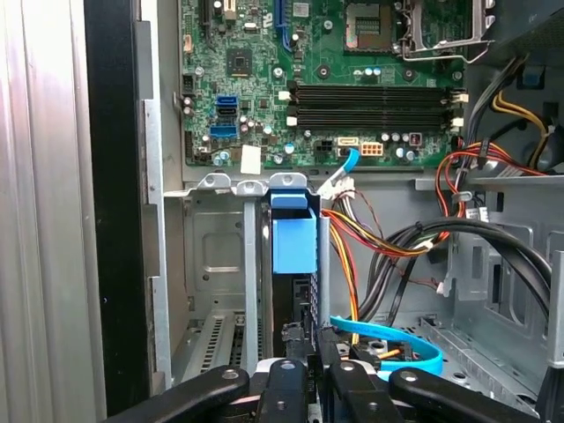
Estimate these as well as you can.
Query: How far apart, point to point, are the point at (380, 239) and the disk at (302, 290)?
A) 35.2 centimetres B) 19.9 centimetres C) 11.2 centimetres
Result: C)
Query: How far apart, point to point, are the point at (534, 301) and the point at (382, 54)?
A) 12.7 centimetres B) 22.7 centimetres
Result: B)
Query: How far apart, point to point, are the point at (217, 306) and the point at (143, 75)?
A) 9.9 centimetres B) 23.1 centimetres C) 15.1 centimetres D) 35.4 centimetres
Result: B)
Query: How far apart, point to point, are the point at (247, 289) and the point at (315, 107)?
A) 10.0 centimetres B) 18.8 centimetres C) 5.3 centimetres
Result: B)
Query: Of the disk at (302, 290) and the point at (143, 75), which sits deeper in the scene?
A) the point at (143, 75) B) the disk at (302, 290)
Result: B)
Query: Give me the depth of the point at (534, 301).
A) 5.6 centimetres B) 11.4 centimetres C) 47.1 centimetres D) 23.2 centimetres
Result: D)
